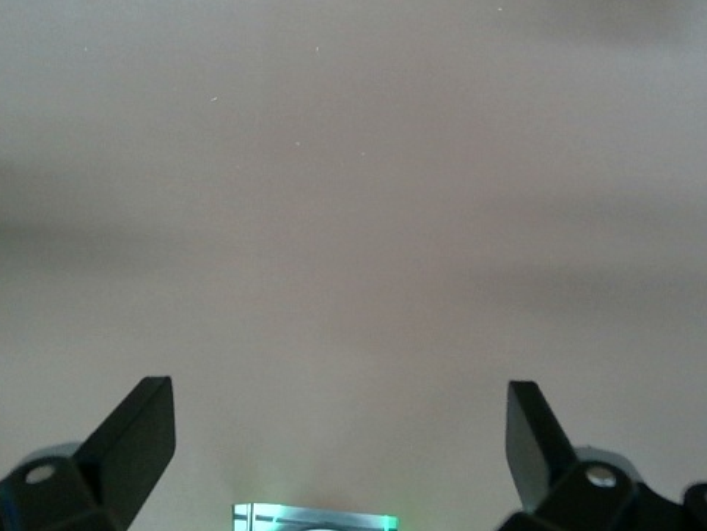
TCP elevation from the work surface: 409 millimeters
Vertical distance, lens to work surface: 552 millimeters
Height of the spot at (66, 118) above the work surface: 0 millimeters
